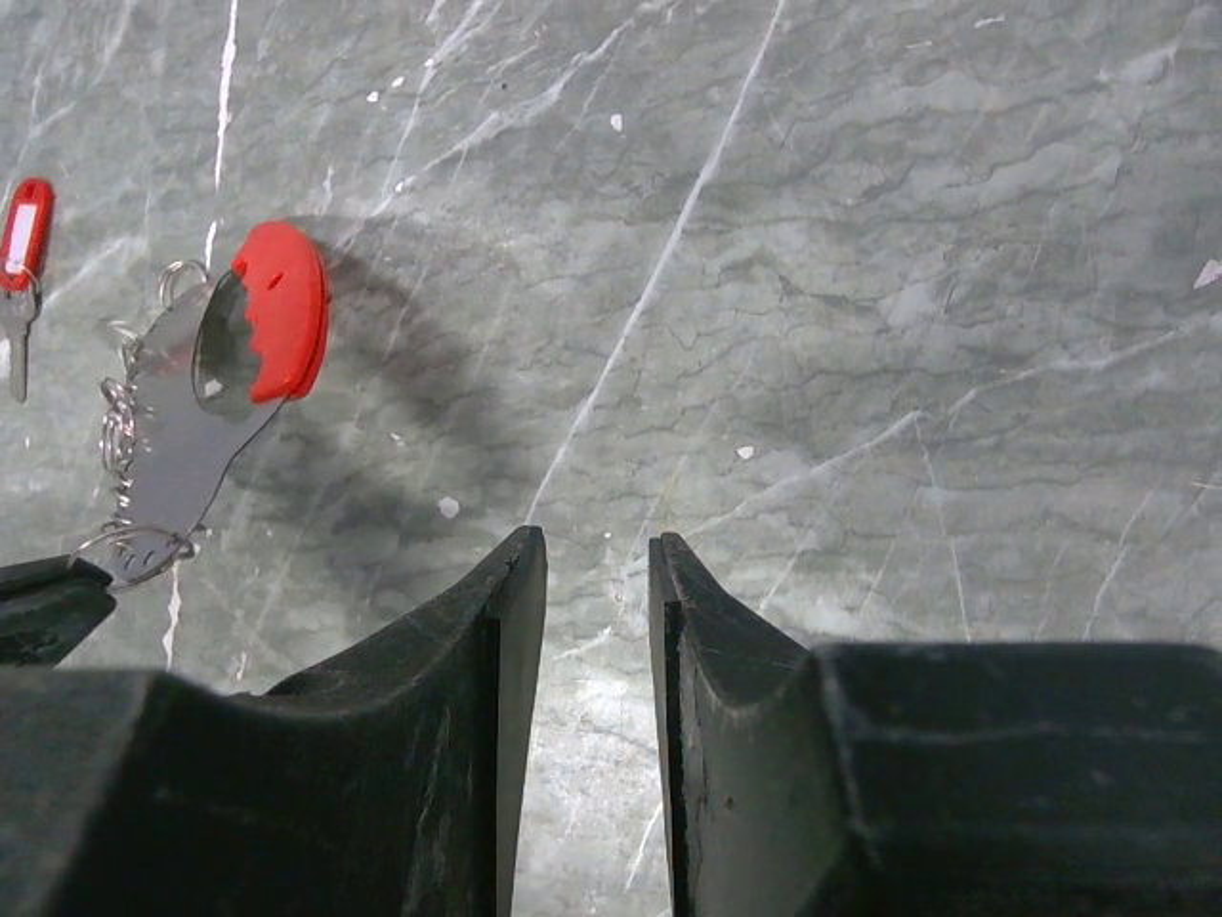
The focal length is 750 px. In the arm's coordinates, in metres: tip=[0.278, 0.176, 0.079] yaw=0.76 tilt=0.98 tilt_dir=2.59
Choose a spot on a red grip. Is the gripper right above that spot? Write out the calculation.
Red grip: pixel (277, 262)
Spot straight below the gripper: (703, 523)
Error right in the picture ≈ -0.123 m
Error up in the picture ≈ 0.078 m
Picture right, in the arm's axes = (cos(yaw), sin(yaw)) = (cos(0.76), sin(0.76)) = (0.725, 0.689)
Picture up, in the arm's axes = (-sin(yaw), cos(yaw)) = (-0.689, 0.725)
Move = error right × picture right + error up × picture up = -0.123 × (0.725, 0.689) + 0.078 × (-0.689, 0.725) = (-0.143, -0.028) m
New position = tip + move = (0.278, 0.176) + (-0.143, -0.028) = (0.135, 0.148) m
Length of the move = √((-0.143)² + (-0.028)²) = 0.146 m
Lined up (within 0.02 m)? 0.146 ≥ 0.02, so no
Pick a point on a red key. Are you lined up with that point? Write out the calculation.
Red key: pixel (27, 228)
Spot straight below the gripper: (703, 523)
Error right in the picture ≈ -0.287 m
Error up in the picture ≈ 0.117 m
Picture right, in the arm's axes = (cos(yaw), sin(yaw)) = (cos(0.76), sin(0.76)) = (0.725, 0.689)
Picture up, in the arm's axes = (-sin(yaw), cos(yaw)) = (-0.689, 0.725)
Move = error right × picture right + error up × picture up = -0.287 × (0.725, 0.689) + 0.117 × (-0.689, 0.725) = (-0.289, -0.113) m
New position = tip + move = (0.278, 0.176) + (-0.289, -0.113) = (-0.011, 0.063) m
Length of the move = √((-0.289)² + (-0.113)²) = 0.310 m
Lined up (within 0.02 m)? 0.310 ≥ 0.02, so no
